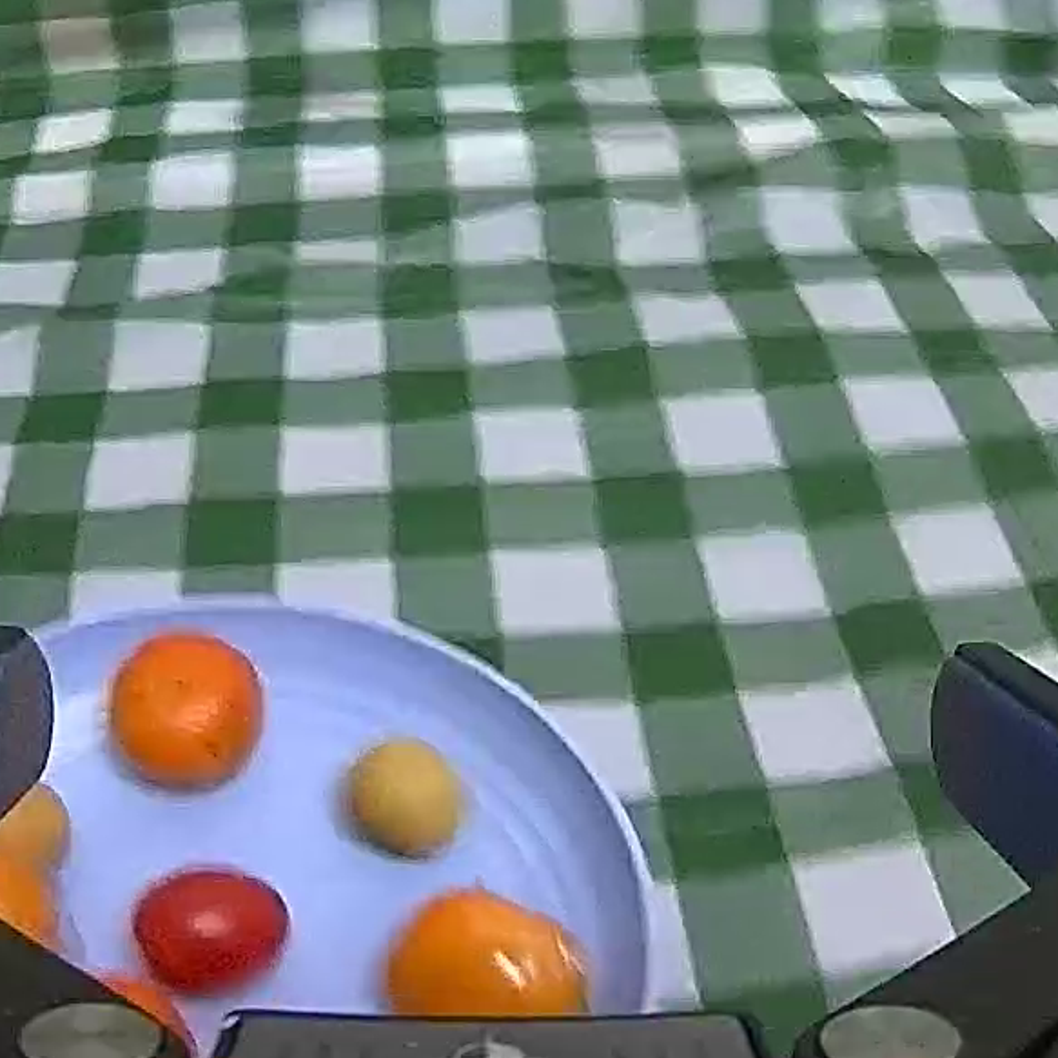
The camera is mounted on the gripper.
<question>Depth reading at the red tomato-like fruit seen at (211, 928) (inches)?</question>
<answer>10.3</answer>
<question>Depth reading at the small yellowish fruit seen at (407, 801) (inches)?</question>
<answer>11.7</answer>
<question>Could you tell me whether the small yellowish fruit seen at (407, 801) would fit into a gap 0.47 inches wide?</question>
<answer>no</answer>
